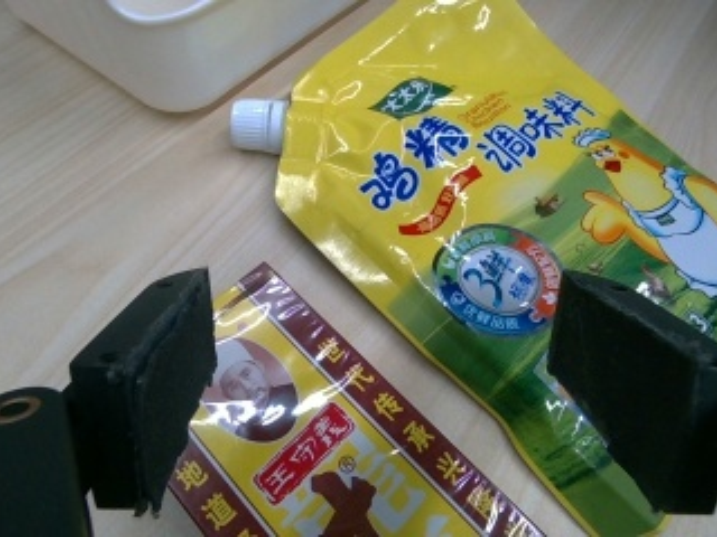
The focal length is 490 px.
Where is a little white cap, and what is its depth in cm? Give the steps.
Position in the image: (256, 121)
Opposite edges: (232, 122), (283, 128)
Apparent size = √((283 − 232)² + (128 − 122)²) = 51 px
Physical size ≈ 2.0 cm
Depth = focal length × physical size ÷ apparent size = 490 × 2.0 ÷ 51 = 19.2 cm
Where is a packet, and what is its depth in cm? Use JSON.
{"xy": [478, 175], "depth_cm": 17.8}
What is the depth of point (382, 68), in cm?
21.8
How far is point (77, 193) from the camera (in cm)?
19.0
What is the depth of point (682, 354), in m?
0.062
